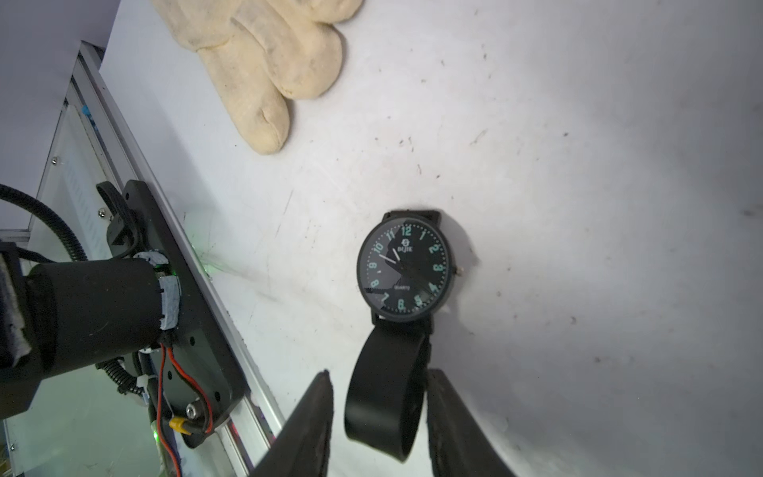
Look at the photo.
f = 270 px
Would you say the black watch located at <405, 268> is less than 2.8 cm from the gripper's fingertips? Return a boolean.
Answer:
False
